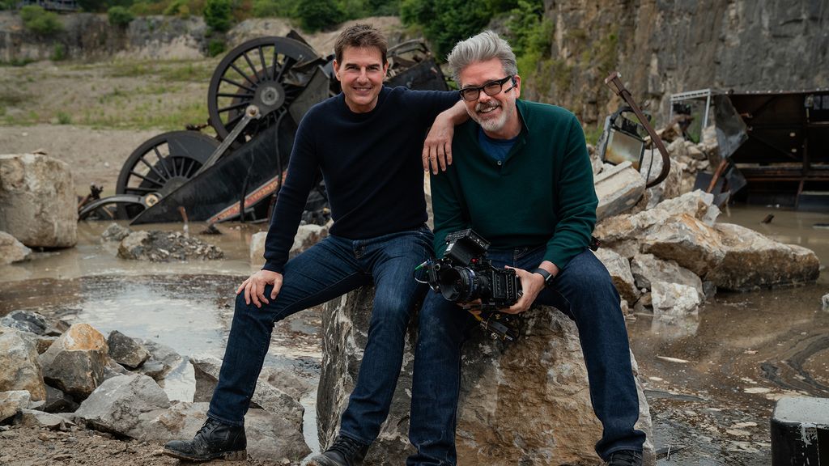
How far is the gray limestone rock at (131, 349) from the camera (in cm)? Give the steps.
Edge pixels: (107, 337), (146, 360)
True size ≈ 25.8 cm
Size in the image = √((146 − 107)² + (360 − 337)²) = 45 px
Focal length ≈ 830 px
Depth = focal length × true size ÷ size in the image = 830 × 25.8 ÷ 45 = 475.9 cm
